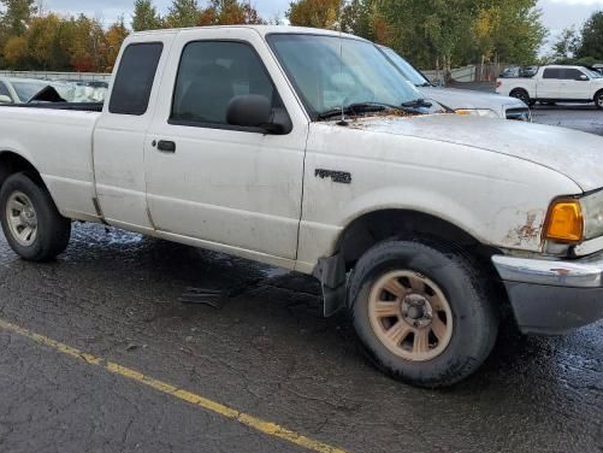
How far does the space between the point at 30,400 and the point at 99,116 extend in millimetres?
2302

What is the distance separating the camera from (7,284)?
5153 millimetres

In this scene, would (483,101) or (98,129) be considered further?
(483,101)

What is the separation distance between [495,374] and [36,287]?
3.56 metres

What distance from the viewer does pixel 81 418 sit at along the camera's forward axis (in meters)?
3.17

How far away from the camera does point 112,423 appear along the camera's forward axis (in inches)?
123

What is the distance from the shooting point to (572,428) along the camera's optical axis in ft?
10.0

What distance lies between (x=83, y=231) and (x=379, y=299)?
14.6ft

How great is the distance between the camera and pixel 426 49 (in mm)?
42293

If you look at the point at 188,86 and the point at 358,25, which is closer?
the point at 188,86

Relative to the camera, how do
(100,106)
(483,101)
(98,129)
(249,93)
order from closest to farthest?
(249,93) → (98,129) → (100,106) → (483,101)

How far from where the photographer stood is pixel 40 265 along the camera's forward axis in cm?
566

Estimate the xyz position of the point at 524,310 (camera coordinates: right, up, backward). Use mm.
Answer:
(1075, -404, -3036)

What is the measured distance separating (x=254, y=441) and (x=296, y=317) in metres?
1.56

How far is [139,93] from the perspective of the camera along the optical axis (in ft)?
15.1

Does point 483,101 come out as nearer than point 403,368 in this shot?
No

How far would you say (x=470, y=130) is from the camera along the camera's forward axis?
11.7 ft

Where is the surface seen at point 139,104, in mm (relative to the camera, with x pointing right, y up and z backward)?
(-1171, 881, -4588)

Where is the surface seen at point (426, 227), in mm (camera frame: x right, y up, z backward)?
(687, -3, -3459)

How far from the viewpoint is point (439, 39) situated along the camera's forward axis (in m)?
40.3

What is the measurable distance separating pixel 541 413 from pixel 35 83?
479 inches

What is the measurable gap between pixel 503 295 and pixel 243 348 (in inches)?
63.2

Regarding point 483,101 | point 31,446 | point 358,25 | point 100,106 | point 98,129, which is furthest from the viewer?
point 358,25
